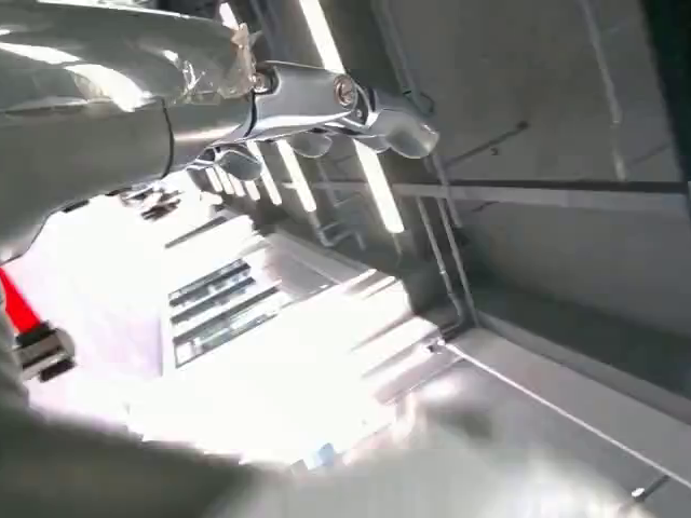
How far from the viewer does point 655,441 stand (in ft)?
7.356

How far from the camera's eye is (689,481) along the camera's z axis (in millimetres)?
2053

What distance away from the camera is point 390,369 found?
11.120 feet

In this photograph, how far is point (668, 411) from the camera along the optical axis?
2.328 metres

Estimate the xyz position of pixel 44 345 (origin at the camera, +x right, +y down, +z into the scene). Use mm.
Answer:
(-557, 161, 813)

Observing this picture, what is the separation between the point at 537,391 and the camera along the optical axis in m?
2.765

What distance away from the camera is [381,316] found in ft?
12.080

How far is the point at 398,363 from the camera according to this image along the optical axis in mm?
3413

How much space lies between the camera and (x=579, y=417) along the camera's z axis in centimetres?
251.3

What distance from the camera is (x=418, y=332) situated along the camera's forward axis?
353.2 centimetres
